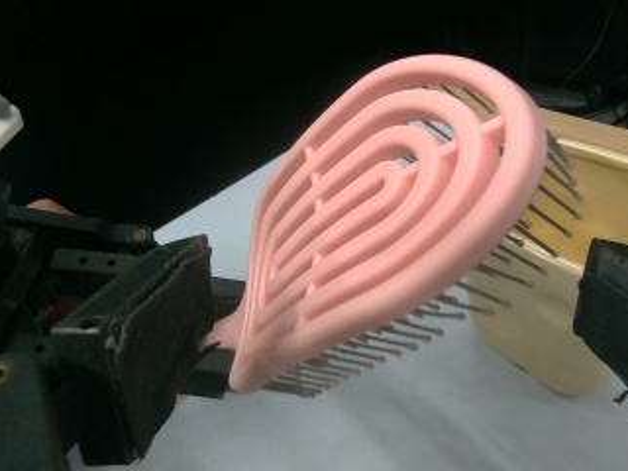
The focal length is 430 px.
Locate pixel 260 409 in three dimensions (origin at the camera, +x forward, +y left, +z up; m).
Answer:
(0.288, 0.035, -0.116)

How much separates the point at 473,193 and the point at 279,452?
0.240 m

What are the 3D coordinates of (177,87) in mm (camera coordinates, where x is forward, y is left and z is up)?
(979, 301, 331)

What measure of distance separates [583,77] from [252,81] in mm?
1063

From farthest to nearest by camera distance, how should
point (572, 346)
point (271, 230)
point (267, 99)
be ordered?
point (267, 99)
point (572, 346)
point (271, 230)

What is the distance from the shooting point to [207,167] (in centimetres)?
111.4

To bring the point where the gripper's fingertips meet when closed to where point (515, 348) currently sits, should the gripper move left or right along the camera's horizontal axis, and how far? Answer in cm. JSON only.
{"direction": "right", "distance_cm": 9.5}

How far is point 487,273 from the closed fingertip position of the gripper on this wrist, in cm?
12.2

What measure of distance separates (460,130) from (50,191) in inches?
40.99

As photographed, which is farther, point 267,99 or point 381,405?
point 267,99

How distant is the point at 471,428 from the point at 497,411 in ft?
0.060

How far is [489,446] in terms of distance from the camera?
0.226 meters

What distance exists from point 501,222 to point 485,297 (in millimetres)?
167

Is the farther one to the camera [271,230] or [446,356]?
[446,356]

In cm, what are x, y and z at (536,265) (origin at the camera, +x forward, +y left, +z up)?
(17.5, -9.6, -1.3)

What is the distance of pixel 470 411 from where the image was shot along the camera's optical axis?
0.243 metres

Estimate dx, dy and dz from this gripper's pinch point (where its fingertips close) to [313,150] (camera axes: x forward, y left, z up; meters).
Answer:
(0.017, 0.019, 0.032)

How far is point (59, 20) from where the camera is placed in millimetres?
815

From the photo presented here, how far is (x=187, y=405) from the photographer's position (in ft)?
1.012

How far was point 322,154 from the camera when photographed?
0.120 m

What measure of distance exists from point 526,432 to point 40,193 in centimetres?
100.5

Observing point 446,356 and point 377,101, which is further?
point 446,356

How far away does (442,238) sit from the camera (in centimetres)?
7.4

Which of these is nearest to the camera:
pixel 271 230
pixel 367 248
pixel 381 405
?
pixel 367 248

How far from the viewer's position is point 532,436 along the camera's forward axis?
0.222 metres

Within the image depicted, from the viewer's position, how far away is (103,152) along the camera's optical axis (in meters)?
0.963

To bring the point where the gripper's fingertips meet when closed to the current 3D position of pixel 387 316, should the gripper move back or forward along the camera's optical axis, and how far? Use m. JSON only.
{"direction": "back", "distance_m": 0.035}
